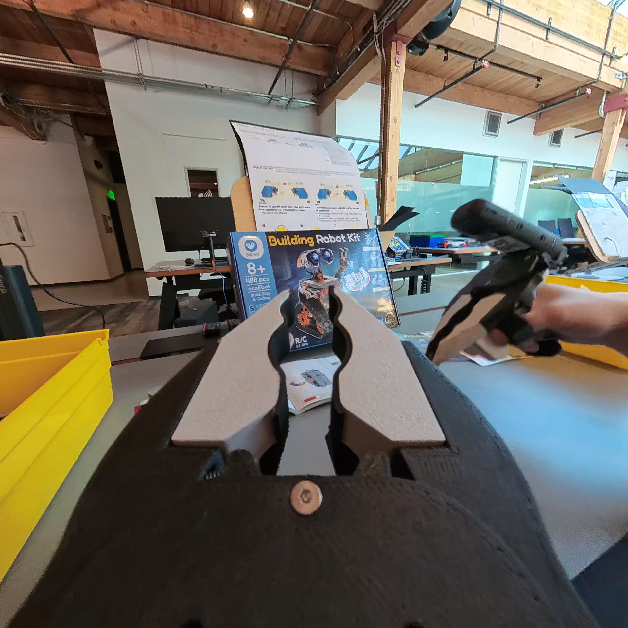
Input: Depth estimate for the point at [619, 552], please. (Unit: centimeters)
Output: 16.8 centimeters
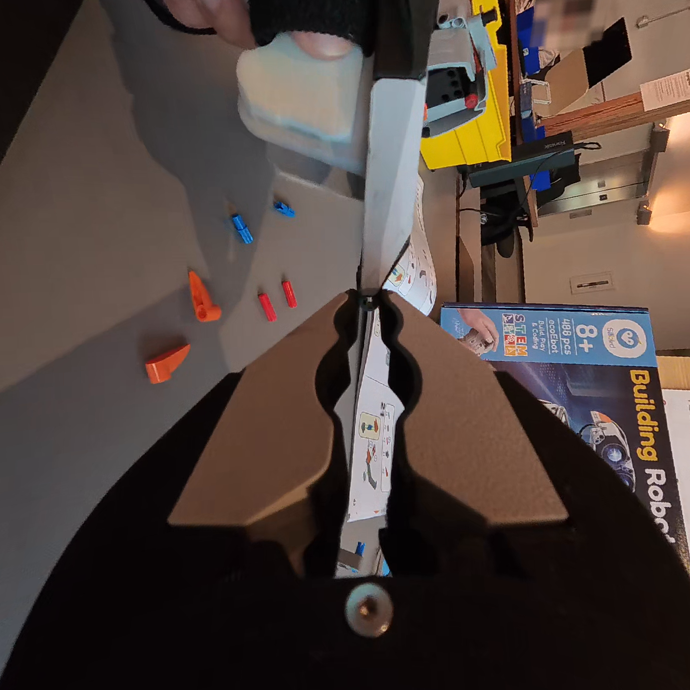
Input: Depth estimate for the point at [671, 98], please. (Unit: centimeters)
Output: 266.4 centimeters
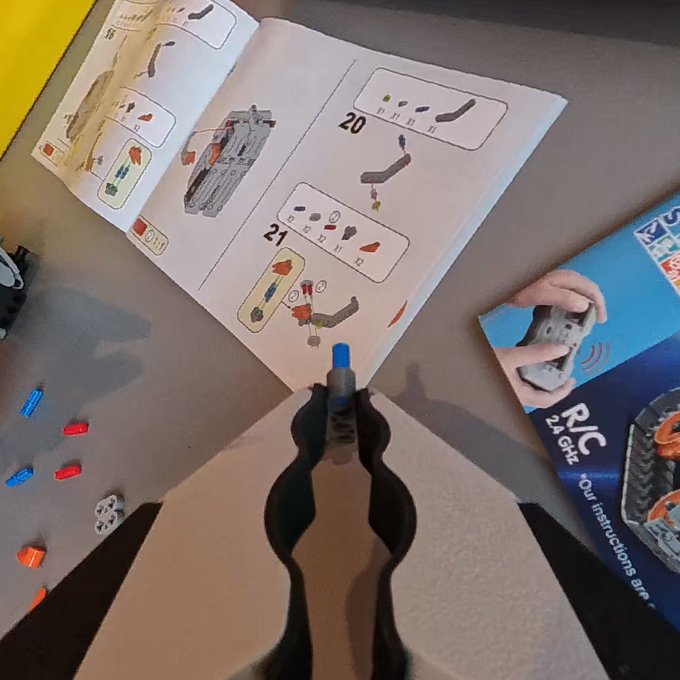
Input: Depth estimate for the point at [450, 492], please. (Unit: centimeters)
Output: 9.4 centimeters
